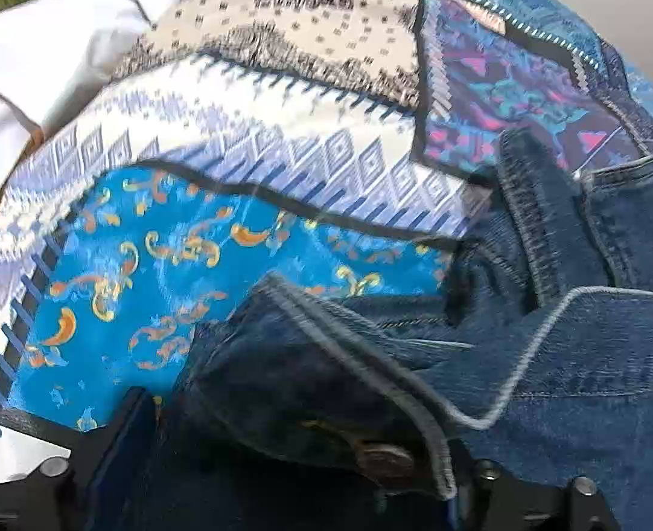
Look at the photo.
greater camera distance (the patchwork bedspread at (207,246), the white pillow at (14,83)): the white pillow
pixel (22,356)/pixel (502,307) farther from lens: pixel (502,307)
distance camera to the metal button at (385,461): 84 millimetres
